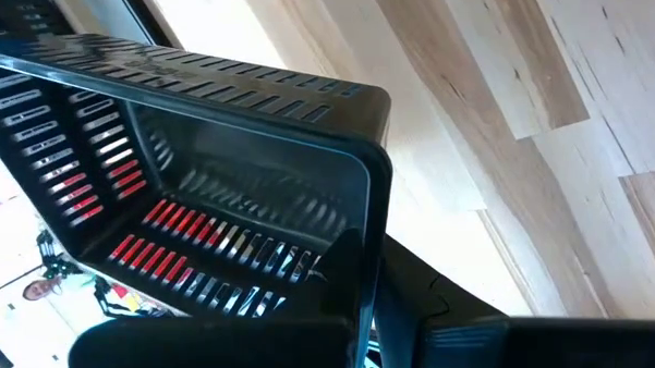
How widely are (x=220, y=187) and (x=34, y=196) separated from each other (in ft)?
0.259

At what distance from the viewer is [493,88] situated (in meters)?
0.228

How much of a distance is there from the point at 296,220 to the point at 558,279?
8.92 inches

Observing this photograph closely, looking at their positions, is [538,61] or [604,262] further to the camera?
[604,262]

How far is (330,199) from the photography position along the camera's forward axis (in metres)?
0.159

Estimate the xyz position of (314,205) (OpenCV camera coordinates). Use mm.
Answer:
(-6, 10, 164)

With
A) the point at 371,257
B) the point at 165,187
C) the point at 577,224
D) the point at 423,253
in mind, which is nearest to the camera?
the point at 371,257

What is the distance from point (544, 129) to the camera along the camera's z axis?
0.219 metres

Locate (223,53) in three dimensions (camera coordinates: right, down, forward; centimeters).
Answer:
(-12.2, -15.3, 41.9)

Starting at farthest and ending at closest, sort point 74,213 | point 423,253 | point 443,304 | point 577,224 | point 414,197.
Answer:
point 423,253, point 414,197, point 577,224, point 74,213, point 443,304

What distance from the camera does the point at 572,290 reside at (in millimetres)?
266

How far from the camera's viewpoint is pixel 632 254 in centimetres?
22.2

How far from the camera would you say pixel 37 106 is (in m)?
0.154

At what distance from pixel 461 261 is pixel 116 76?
31.4 centimetres

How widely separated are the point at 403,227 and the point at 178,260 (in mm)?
244

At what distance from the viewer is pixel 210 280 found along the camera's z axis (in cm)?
16.3

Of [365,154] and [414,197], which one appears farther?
[414,197]

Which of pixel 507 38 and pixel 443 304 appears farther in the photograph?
pixel 507 38

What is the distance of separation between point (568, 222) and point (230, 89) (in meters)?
0.246

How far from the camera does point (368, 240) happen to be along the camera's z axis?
0.284 ft

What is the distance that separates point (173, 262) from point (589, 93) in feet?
0.786

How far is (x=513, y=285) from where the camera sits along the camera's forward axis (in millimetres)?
304

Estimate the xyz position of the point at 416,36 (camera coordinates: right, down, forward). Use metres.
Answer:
(0.063, -0.103, 0.245)
